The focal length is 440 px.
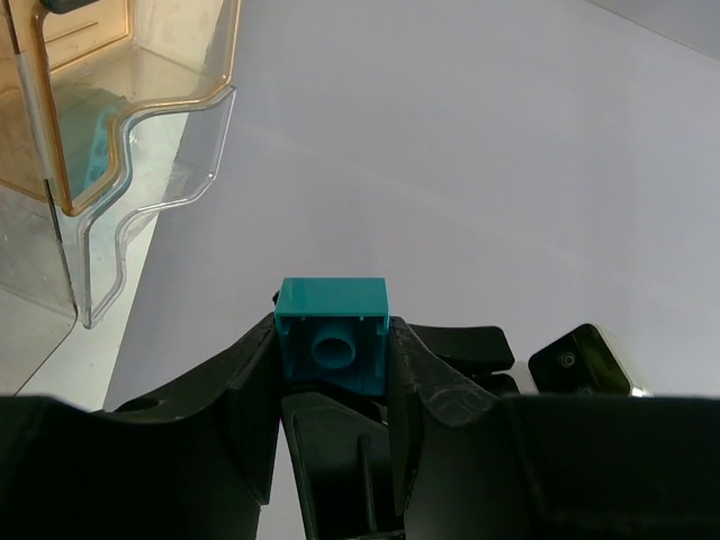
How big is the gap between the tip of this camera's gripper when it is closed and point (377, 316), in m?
0.030

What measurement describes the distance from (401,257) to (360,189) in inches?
3.49

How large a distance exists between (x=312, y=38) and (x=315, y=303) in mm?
418

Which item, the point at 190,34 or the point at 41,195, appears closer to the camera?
the point at 41,195

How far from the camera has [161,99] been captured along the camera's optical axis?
24.8 cm

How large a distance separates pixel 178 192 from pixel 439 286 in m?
0.308

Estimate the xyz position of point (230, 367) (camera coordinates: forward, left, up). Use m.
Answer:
(0.095, 0.026, -0.020)

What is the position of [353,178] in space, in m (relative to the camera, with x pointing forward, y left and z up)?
(0.486, -0.002, 0.105)

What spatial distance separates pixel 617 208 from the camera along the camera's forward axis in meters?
0.497

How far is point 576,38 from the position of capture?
46.3cm

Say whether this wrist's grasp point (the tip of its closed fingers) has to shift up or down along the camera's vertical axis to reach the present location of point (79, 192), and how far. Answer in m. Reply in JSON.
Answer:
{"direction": "up", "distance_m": 0.050}

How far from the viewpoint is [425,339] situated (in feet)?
0.652

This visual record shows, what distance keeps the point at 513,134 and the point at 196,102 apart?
35.2cm

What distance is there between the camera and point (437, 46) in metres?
0.463

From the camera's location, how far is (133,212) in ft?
0.946

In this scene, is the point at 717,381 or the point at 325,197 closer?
the point at 325,197

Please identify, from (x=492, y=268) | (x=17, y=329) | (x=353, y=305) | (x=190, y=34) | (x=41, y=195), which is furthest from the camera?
(x=492, y=268)

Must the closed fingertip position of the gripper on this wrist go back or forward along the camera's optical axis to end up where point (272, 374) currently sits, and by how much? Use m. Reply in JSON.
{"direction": "back", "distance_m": 0.033}

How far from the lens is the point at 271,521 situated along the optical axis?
0.562m

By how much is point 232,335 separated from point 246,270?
80 mm

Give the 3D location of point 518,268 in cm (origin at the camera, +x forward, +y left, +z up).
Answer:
(50.9, -19.2, 0.7)

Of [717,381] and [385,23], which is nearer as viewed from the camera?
[385,23]

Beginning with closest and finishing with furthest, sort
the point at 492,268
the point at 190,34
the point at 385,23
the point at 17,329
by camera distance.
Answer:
1. the point at 17,329
2. the point at 190,34
3. the point at 385,23
4. the point at 492,268

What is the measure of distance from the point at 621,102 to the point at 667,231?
0.155 m

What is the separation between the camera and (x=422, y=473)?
0.067 meters

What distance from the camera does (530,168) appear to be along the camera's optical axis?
19.20 inches

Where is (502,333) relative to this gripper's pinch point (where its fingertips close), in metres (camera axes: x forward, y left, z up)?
(0.068, -0.080, -0.013)
